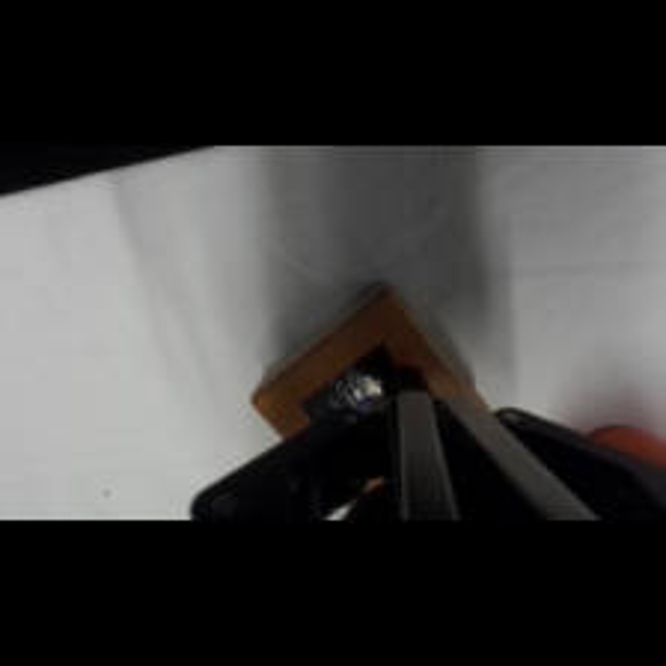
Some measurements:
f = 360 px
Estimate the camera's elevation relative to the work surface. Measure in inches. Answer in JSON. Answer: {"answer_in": 7.8}
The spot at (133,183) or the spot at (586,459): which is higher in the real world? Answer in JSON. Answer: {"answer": "spot at (586,459)"}
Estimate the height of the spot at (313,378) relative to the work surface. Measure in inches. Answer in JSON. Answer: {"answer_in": 1.5}
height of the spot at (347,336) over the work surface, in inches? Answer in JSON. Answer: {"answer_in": 1.4}
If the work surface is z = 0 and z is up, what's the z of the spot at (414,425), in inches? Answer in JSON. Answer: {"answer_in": 4.2}
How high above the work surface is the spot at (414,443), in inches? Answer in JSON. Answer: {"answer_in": 4.5}
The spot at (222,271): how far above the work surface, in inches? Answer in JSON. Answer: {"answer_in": 0.0}
